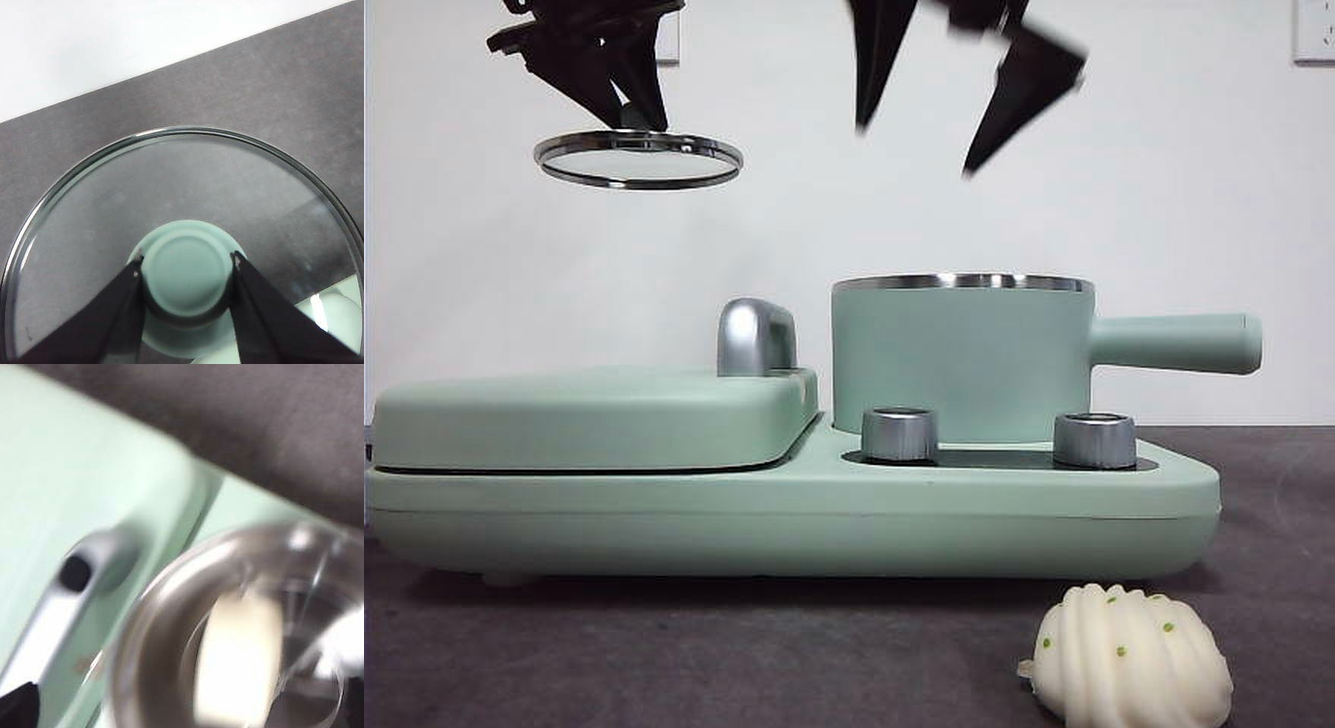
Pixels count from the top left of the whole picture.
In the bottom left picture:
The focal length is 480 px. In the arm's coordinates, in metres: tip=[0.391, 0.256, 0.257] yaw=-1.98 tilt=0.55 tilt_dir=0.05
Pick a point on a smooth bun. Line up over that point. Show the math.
Smooth bun: pixel (236, 659)
Spot straight below the gripper: (246, 671)
Gap right in the picture ≈ -0.005 m
Gap up in the picture ≈ 0.006 m
Picture right, in the arm's axes = (cos(yaw), sin(yaw)) = (cos(-1.98), sin(-1.98)) = (-0.398, -0.917)
Picture up, in the arm's axes = (-sin(yaw), cos(yaw)) = (0.917, -0.398)
Move = gap right × picture right + gap up × picture up = -0.005 × (-0.398, -0.917) + 0.006 × (0.917, -0.398) = (0.007, 0.002) m
New position = tip + move = (0.391, 0.256) + (0.007, 0.002) = (0.398, 0.258) m
Length of the move = √(0.007² + 0.002²) = 0.007 m
Lined up to begin with (within 0.02 m)? 0.007 < 0.02, so yes
